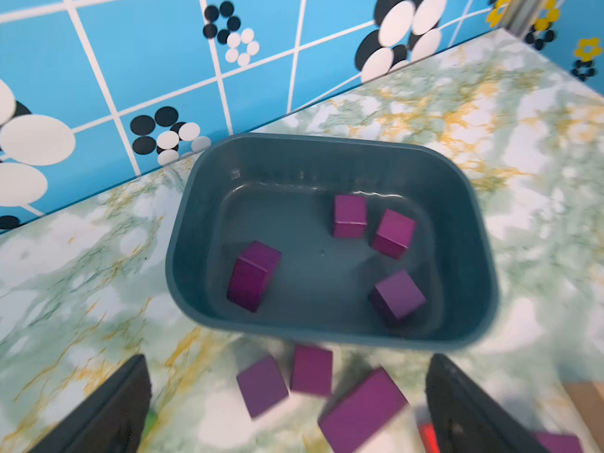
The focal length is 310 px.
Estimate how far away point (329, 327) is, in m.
0.265
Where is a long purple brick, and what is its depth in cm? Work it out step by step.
Pixel: (375, 401)
Edge pixels: (329, 443), (394, 383)
Apparent span = √((394 - 329)² + (443 - 383)²) = 88 px
Actual span ≈ 6.3 cm
Depth = focal length × actual span / apparent span = 310 × 6.3 / 88 = 22.2 cm
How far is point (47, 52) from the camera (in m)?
0.236
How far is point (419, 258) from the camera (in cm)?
29.7
